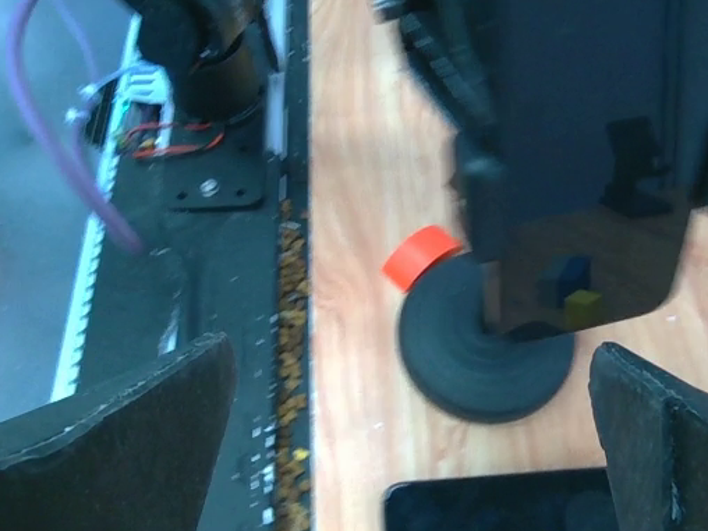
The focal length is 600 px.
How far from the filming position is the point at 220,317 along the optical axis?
39.5 cm

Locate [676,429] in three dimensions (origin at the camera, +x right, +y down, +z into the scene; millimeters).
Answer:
(50, 26, 86)

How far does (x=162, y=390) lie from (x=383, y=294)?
0.285 m

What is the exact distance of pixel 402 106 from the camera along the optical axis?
479 mm

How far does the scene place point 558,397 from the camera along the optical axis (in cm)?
35.1

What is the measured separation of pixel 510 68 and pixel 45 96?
0.453 meters

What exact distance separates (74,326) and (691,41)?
374 mm

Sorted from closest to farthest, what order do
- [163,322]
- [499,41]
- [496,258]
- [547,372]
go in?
[499,41], [496,258], [547,372], [163,322]

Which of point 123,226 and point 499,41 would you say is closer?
point 499,41

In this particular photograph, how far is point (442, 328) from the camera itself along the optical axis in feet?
1.190

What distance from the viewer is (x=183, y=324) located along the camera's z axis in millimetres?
392

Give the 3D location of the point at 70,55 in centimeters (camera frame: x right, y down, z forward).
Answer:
(-22.8, -17.1, 52.3)

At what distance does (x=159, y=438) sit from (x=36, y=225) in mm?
372

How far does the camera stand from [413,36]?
0.670 feet

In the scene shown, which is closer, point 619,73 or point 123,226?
point 619,73

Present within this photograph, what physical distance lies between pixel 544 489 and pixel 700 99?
0.235 m

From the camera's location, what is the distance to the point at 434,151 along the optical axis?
0.454 metres

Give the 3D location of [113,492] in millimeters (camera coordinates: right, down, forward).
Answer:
(-38, 37, 101)

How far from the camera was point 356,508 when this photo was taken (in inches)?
13.00

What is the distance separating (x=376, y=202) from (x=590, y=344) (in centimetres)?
17.8

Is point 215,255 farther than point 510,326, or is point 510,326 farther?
point 215,255

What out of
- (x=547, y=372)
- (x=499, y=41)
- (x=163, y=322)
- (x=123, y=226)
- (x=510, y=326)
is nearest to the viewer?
(x=499, y=41)

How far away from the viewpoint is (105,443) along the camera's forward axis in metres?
0.099
